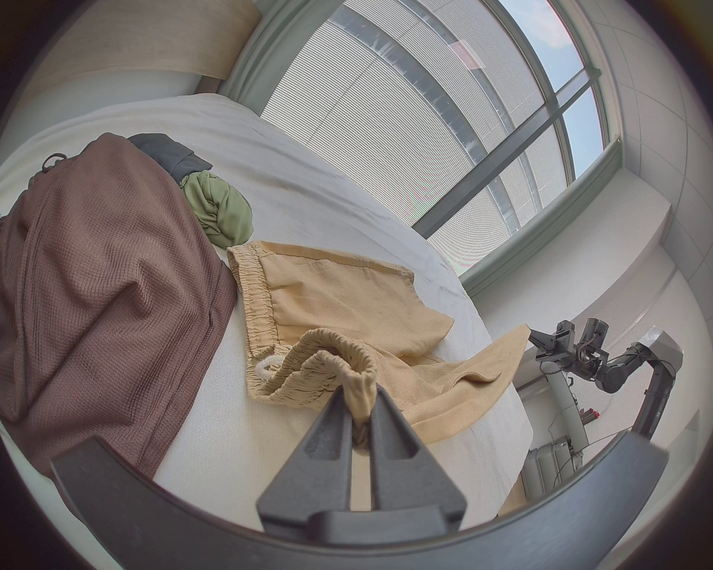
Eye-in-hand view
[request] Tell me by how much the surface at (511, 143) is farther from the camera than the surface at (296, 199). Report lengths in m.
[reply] 0.550 metres
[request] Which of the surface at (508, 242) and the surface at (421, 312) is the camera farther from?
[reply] The surface at (508, 242)
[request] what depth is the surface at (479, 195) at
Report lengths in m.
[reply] 1.236 metres
